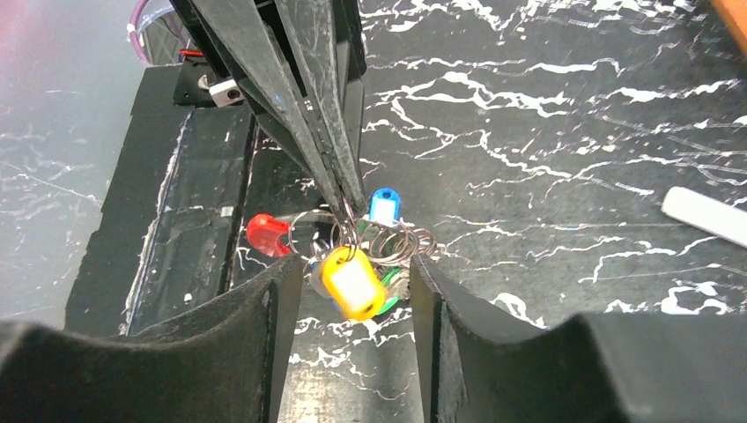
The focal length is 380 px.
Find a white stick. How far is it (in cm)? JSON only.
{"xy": [717, 218], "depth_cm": 27.2}
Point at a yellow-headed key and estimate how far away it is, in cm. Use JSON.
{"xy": [351, 281], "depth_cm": 15.2}
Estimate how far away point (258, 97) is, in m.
0.160
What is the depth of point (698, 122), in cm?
32.0
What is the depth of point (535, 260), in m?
0.279
